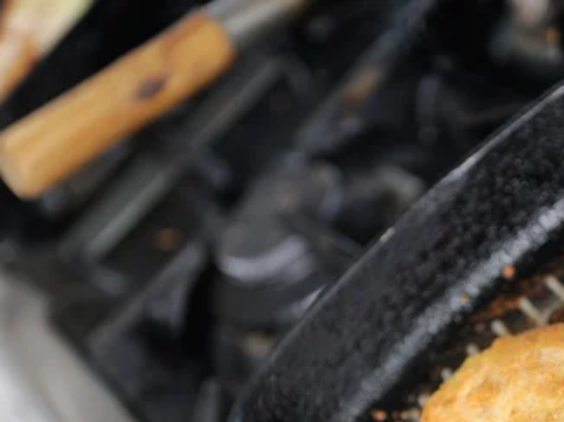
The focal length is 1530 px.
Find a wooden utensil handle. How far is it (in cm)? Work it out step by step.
Location: (111, 104)
Endpoints: (2, 175), (225, 31)
Apparent size = √((225 - 2)² + (175 - 31)²) = 265 px
Physical size ≈ 12.1 cm
Distance = focal length × physical size / apparent size = 1530 × 12.1 / 265 = 69.9 cm
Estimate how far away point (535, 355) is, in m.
0.587
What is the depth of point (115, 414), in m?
0.819
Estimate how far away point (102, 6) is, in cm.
89.1
